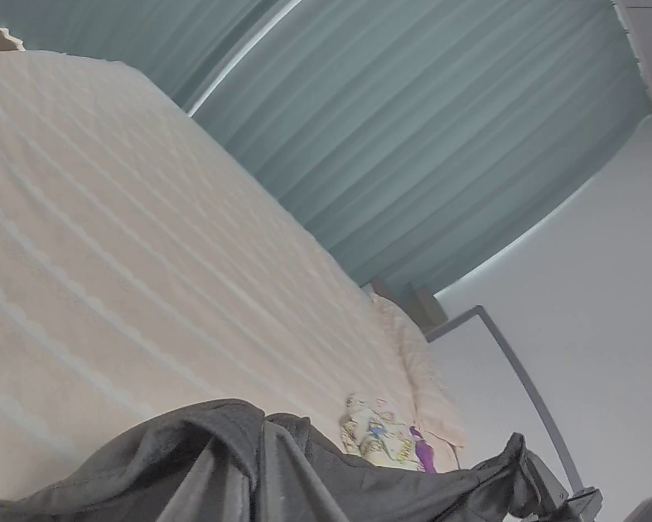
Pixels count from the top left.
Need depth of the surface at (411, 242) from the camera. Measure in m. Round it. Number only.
1.7
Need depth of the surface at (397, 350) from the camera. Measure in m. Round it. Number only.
1.2
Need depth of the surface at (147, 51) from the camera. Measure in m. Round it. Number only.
1.1
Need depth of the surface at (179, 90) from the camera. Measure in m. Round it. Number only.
1.2
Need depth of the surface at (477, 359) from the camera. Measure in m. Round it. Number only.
1.4
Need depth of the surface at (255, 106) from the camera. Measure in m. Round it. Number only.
1.3
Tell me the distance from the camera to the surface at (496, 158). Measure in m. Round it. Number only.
1.5
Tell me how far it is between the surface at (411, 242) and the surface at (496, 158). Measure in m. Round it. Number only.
0.7
